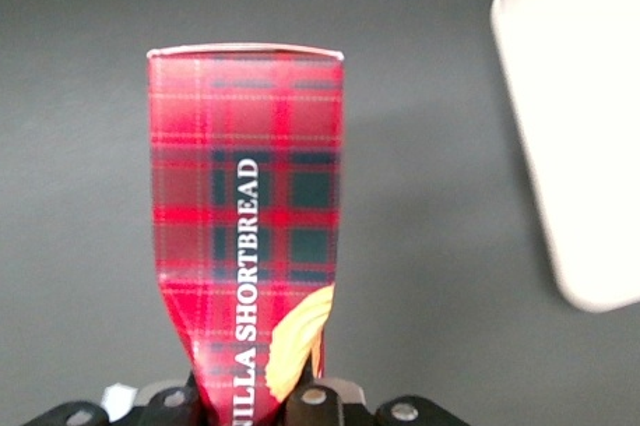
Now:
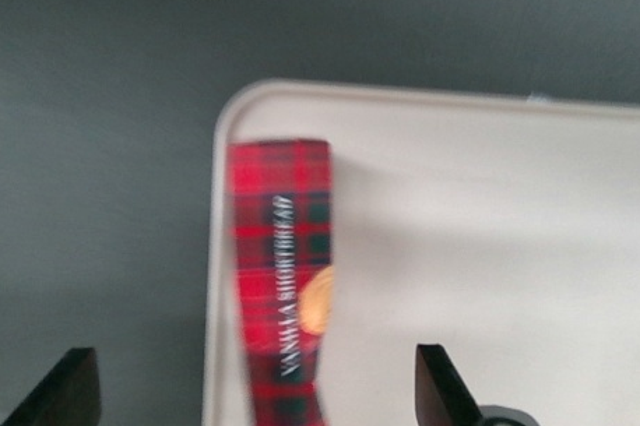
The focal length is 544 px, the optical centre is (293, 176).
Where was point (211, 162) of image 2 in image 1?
[486, 39]
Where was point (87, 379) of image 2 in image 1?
on the gripper
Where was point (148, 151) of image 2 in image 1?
[440, 46]
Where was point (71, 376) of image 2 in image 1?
on the gripper
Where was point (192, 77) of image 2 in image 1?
out of view
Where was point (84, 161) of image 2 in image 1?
[398, 68]
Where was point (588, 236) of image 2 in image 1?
out of view
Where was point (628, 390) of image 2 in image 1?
out of view
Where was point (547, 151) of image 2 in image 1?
out of view
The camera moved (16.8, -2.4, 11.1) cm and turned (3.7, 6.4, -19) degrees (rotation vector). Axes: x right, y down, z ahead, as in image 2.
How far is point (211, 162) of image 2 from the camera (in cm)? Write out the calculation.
Match in image 1: (486, 39)
Lens distortion: small
Corrected for the turn = (486, 39) rotated by (-3.7, -6.4, 19) degrees = (446, 136)
Parallax in x = 446 - 211 = 235 px
Pixels from centre = 446 - 293 = 153 px
Depth = (focal length * move right - pixels from centre * move ahead) / parallax = (544 * 16.8 - 153 * 11.1) / 235 = (9139.2 - 1698.3) / 235 = 7440.9 / 235 = 31.7 cm
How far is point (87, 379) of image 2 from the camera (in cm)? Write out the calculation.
Match in image 1: it moves with the camera, so can't triangulate
Depth: about 14.1 cm
